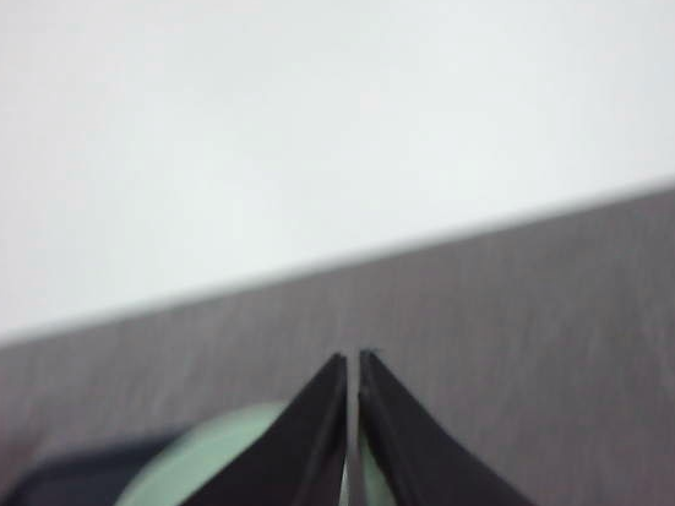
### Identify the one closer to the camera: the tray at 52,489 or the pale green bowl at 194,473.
the pale green bowl

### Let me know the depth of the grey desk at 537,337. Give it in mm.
444mm

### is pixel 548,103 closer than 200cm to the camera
yep

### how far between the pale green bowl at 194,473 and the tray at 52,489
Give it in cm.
15.5cm

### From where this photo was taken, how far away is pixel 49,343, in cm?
76.2cm

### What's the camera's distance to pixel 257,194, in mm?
732mm

